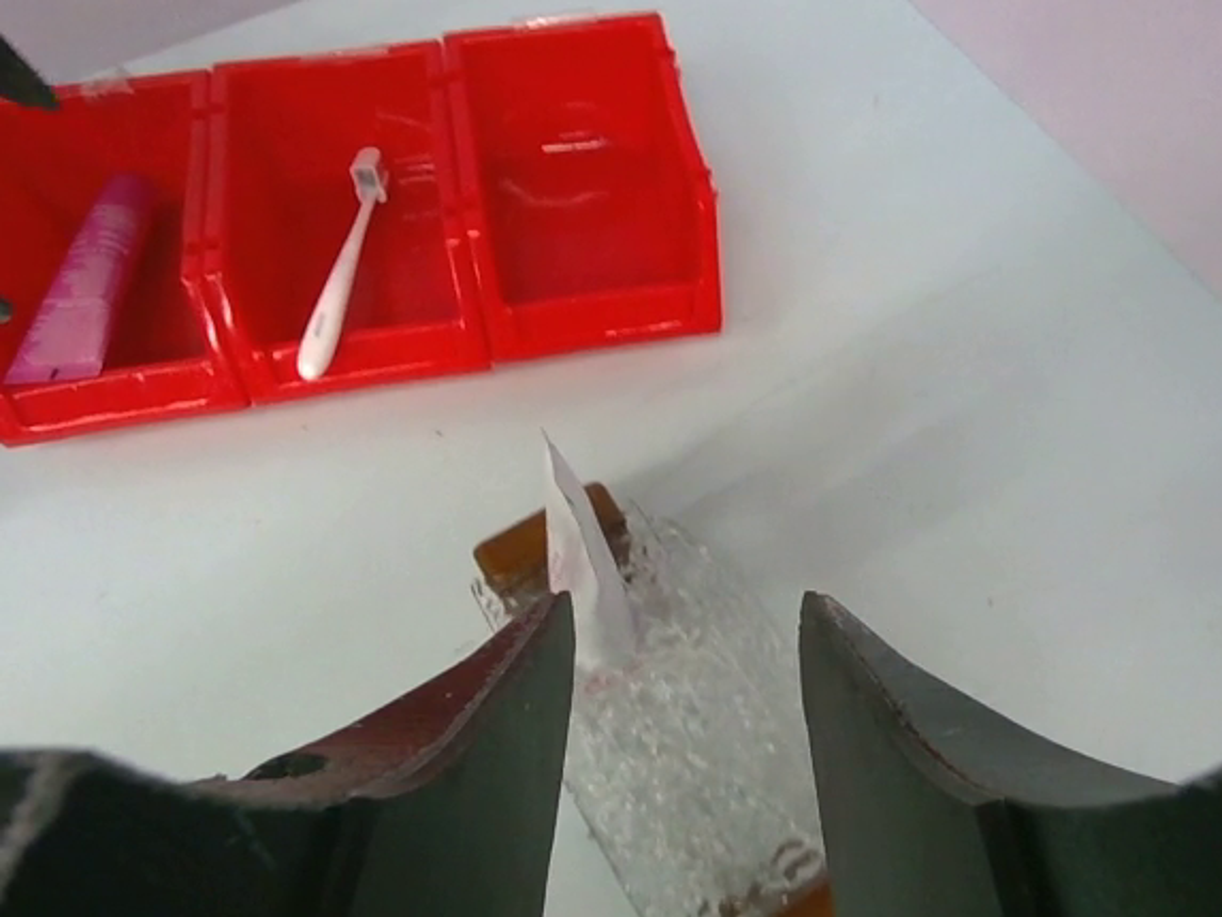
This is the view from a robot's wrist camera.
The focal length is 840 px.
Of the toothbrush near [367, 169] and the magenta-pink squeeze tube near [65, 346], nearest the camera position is the magenta-pink squeeze tube.
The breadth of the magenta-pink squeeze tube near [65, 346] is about 3.4 centimetres.
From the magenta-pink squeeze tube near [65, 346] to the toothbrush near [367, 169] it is 18.2 centimetres.
